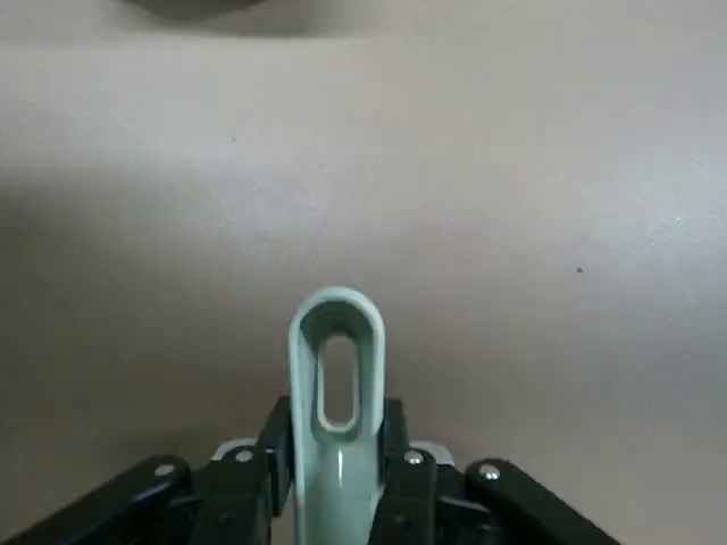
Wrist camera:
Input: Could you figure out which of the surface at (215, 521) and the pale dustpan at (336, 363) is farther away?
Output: the pale dustpan at (336, 363)
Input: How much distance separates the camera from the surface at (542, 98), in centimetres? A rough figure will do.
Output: 30 cm
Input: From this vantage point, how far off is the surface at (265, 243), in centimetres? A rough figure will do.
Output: 27 cm
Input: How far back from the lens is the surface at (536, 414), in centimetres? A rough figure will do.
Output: 25 cm
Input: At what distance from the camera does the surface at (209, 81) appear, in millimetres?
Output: 296 mm
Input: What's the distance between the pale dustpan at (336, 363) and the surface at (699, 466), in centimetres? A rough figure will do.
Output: 21 cm
